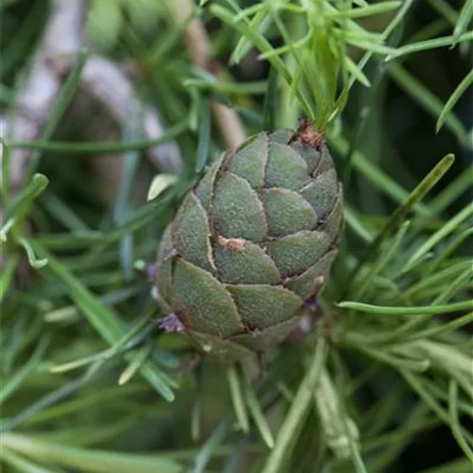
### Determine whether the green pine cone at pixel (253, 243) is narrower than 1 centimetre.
No.

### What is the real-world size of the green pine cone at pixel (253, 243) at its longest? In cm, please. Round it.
It's 3 centimetres long.

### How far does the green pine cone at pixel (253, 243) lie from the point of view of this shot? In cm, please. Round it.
Estimated at 20 centimetres.

